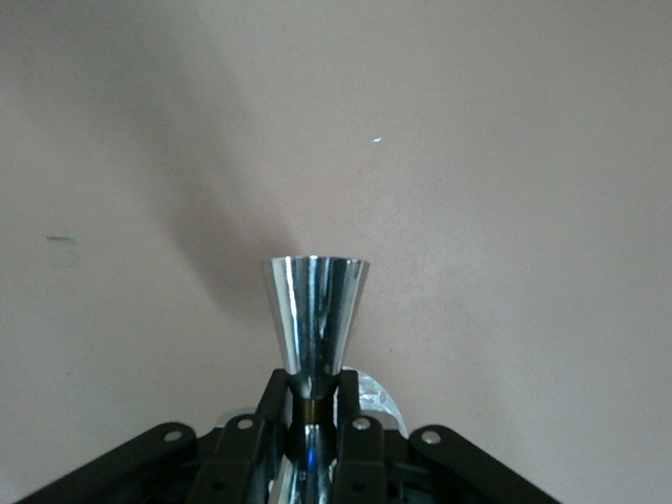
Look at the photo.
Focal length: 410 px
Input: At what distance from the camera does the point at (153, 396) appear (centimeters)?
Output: Estimated at 35.9 cm.
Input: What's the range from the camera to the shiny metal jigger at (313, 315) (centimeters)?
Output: Close to 13.4 cm.
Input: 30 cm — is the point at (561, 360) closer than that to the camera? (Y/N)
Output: N
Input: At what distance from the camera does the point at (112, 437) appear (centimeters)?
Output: Roughly 36.9 cm.
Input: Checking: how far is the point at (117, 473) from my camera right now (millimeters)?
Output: 96 mm or so.
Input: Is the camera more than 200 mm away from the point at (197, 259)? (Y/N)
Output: Y
